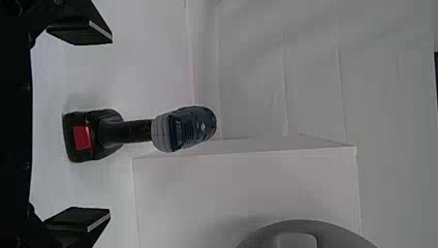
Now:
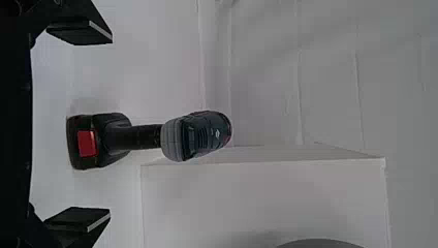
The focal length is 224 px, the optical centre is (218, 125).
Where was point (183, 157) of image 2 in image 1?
[172, 148]
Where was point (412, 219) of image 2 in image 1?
[389, 204]
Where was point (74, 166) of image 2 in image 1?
[72, 160]
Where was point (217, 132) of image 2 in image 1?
[202, 125]
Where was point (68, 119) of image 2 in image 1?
[64, 116]
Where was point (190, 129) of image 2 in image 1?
[177, 123]
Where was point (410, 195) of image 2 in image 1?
[387, 182]
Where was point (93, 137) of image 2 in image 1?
[88, 133]
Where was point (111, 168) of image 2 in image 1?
[106, 161]
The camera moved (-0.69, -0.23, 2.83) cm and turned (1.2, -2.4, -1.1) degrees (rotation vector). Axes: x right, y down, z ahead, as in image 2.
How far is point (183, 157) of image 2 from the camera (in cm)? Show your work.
Same point in image 1: (172, 148)
Lens distortion: small
With the camera's turn undone = (172, 148) rotated by (-1.2, 2.4, 1.1) degrees = (181, 152)
Parallax in y = 152 - 157 = -5 px, too small to triangulate
Estimated depth: about 21.1 cm
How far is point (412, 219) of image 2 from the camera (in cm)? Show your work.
Same point in image 1: (389, 204)
Lens distortion: small
With the camera's turn undone = (389, 204) rotated by (-1.2, 2.4, 1.1) degrees = (404, 216)
Parallax in x = 404 - 412 = -8 px, too small to triangulate
Estimated depth: about 84.6 cm
